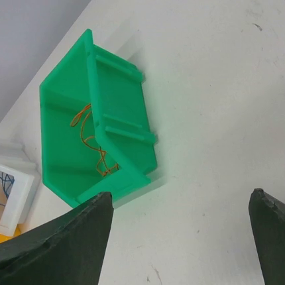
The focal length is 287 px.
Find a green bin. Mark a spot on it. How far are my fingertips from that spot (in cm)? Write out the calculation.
Where the fingertips would meet: pixel (180, 195), depth ≈ 14.9 cm
Green bin: pixel (121, 166), depth ≈ 28.5 cm
Ahead = object depth − fingertip depth = 28.5 − 14.9 = 13.6 cm
Right of the fingertips ≈ -6.0 cm
Down from the fingertips ≈ -1.3 cm
Distance = √(ahead² + right² + down²) = √(13.6² + (-6.0)² + (-1.3)²) = 14.9 cm
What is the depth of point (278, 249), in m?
0.107
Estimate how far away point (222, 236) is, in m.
0.262
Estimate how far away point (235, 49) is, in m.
0.283
